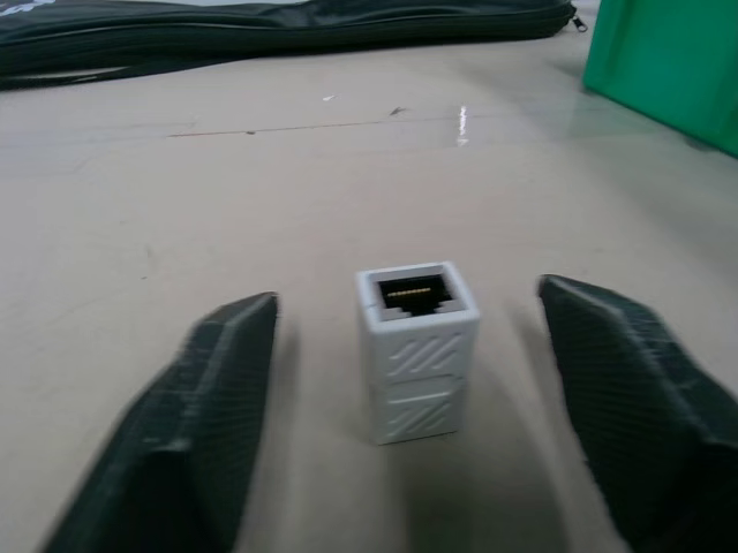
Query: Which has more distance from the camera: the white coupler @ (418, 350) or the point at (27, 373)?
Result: The point at (27, 373).
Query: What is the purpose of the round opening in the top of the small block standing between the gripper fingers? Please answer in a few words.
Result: The opening is squarish, not round.
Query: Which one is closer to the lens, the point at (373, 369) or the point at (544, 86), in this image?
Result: The point at (373, 369).
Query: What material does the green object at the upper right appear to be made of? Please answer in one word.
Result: Plastic
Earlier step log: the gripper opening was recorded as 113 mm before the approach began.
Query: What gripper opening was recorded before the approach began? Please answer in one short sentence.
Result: The recorded gripper opening was 113 mm.
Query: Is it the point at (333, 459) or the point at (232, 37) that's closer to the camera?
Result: The point at (333, 459).
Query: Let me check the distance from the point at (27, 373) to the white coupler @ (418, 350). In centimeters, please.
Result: Roughly 8.9 centimeters.
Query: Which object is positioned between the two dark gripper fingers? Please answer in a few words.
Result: The small white coupler
